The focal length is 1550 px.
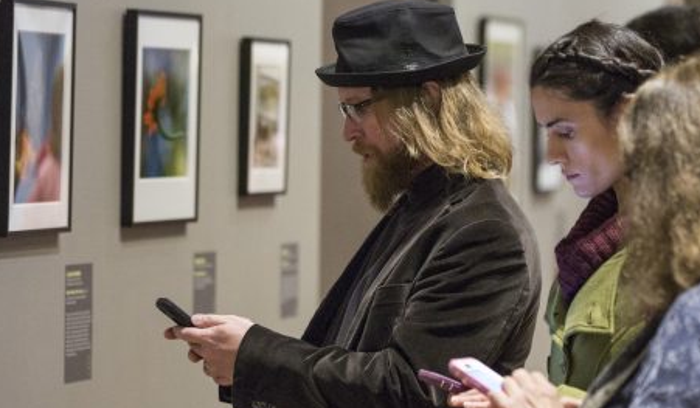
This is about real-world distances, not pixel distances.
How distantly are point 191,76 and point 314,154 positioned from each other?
977 mm

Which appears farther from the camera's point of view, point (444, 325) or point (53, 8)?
point (53, 8)

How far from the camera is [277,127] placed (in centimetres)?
558

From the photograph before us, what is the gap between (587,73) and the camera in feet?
10.8

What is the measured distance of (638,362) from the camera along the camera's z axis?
262 centimetres

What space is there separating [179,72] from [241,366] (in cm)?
160

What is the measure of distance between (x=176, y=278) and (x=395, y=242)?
1.52 meters

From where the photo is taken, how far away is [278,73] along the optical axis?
18.2 ft

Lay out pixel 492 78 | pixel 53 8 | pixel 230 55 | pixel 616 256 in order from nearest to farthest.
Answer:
1. pixel 616 256
2. pixel 53 8
3. pixel 230 55
4. pixel 492 78

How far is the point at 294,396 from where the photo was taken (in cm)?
353

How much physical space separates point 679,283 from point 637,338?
159mm

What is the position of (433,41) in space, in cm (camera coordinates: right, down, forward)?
(20, -39, 374)

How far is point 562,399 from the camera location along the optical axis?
286cm

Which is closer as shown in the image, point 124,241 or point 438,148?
point 438,148

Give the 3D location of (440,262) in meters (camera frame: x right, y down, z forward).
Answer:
(0.20, 0.13, 3.49)

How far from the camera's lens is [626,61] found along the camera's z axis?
131 inches

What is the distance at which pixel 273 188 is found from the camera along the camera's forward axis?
5560 mm

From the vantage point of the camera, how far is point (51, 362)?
14.7 ft

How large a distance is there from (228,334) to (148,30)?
1.45m

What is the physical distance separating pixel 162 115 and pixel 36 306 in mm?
813

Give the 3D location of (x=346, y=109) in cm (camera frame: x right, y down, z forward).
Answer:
(-1, -23, 377)

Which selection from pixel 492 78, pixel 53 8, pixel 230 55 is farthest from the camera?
pixel 492 78

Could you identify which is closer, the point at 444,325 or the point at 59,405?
the point at 444,325
